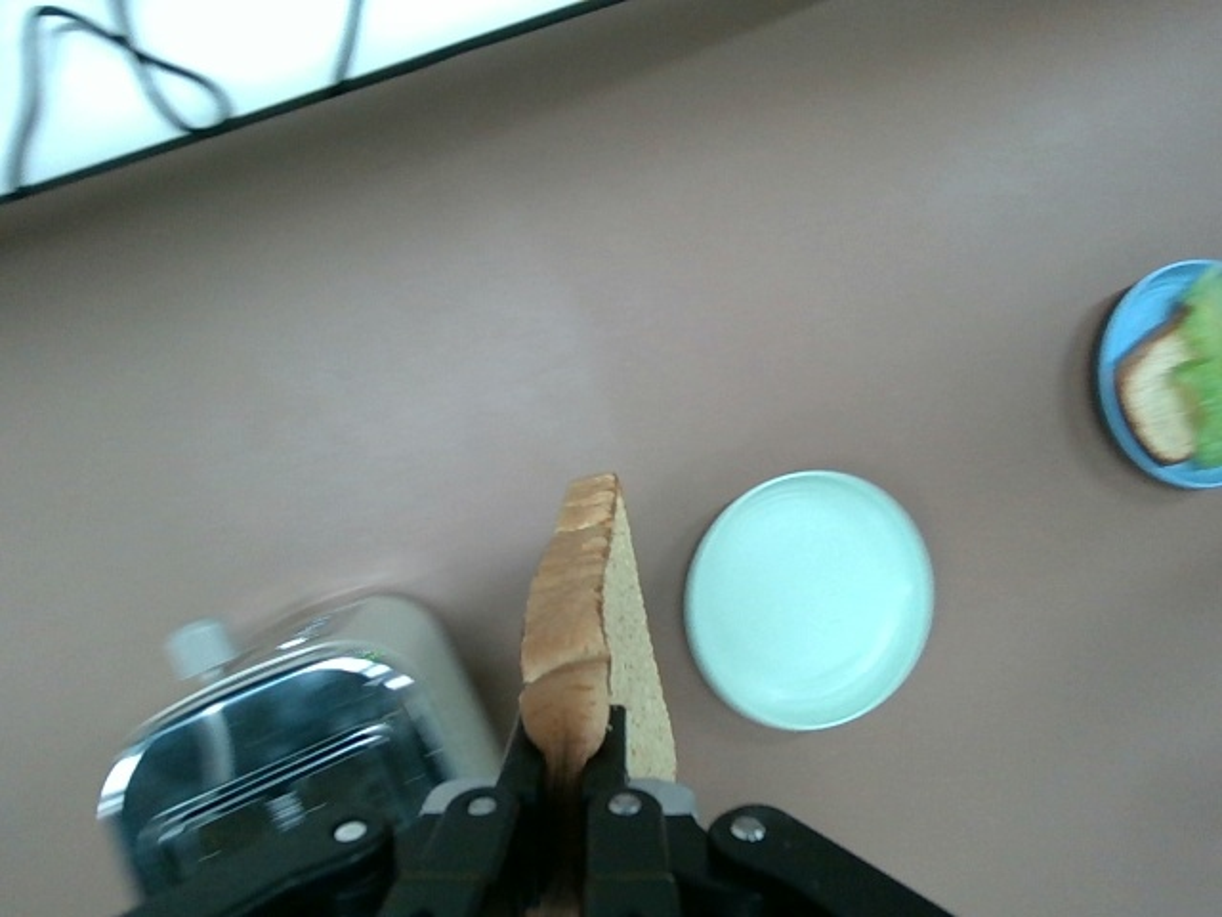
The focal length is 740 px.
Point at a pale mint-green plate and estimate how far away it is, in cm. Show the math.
Location: (808, 612)
Edge pixels: (809, 472), (809, 728)
Span in the image = 728 - 472 = 256 px
Real span ≈ 20.0 cm
Distance from the camera = focal length · real span / span in the image = 740 · 20.0 / 256 = 57.8 cm
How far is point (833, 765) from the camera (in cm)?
59.6
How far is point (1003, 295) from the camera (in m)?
0.630
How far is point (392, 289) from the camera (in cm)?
53.7
